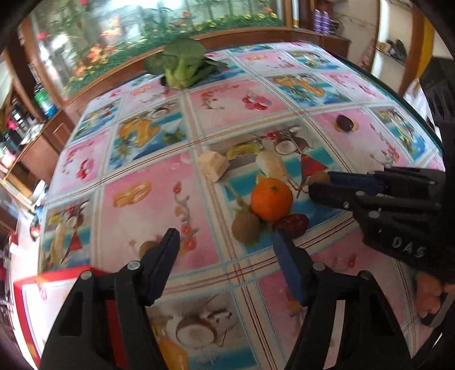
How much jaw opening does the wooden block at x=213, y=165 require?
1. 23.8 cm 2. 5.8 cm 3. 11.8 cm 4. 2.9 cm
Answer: 4.
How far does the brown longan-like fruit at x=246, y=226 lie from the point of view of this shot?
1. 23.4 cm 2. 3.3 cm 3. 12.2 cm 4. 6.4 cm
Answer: 3.
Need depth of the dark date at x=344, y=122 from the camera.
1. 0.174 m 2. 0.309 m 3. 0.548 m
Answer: 1.
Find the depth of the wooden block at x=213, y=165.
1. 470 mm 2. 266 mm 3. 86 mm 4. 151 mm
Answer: 4.
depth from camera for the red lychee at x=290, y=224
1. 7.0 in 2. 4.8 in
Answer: 2.
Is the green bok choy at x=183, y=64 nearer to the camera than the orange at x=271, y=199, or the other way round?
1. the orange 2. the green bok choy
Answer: 1.
